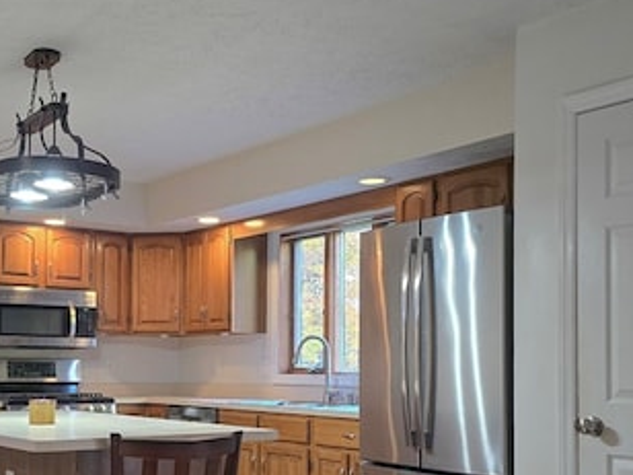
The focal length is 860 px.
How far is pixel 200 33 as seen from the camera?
11.5 ft

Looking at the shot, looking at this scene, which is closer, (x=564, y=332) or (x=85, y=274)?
(x=564, y=332)

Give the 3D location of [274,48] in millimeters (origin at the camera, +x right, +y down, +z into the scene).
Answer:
(-183, -780, 3676)

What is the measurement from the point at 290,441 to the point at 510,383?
1.65 meters

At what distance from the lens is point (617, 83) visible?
3188 millimetres

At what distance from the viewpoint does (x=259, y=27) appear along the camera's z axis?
3454 mm

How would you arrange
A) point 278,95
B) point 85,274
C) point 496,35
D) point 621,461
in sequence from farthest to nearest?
point 85,274, point 278,95, point 496,35, point 621,461

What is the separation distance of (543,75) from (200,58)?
1411mm

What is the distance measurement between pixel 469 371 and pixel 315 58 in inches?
58.2

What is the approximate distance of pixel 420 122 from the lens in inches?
165

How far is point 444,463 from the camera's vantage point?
11.7ft

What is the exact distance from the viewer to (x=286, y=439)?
4.74 meters

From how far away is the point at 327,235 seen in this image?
578 cm

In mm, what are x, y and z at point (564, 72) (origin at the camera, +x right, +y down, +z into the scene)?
(913, -601, 3372)

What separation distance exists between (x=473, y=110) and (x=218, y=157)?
6.86 feet

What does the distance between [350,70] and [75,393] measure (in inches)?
131

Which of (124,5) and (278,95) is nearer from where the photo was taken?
(124,5)

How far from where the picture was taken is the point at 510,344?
3474 millimetres

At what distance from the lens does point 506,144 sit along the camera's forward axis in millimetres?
3883

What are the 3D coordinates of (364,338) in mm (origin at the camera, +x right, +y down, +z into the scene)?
(224, 476, 4036)

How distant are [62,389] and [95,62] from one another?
298 centimetres

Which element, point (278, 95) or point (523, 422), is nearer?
point (523, 422)

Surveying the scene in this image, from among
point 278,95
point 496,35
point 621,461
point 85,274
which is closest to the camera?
point 621,461
